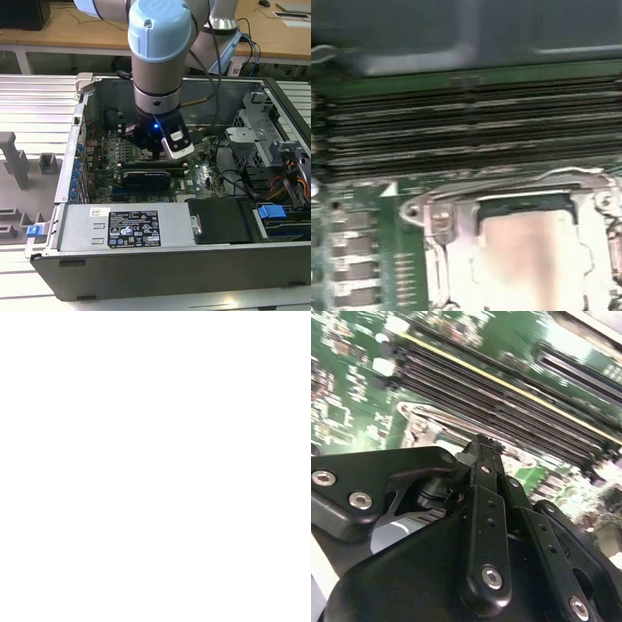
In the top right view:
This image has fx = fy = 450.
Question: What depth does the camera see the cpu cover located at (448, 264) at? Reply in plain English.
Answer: The camera is separated from the cpu cover located at (448, 264) by 184 mm.

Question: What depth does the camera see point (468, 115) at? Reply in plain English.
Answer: The camera is separated from point (468, 115) by 202 mm.

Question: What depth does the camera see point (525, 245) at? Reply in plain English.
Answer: The camera is separated from point (525, 245) by 181 mm.

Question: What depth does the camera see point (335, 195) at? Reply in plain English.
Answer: The camera is separated from point (335, 195) by 197 mm.

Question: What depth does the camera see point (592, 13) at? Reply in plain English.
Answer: The camera is separated from point (592, 13) by 178 mm.

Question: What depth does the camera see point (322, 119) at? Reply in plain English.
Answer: The camera is separated from point (322, 119) by 194 mm.

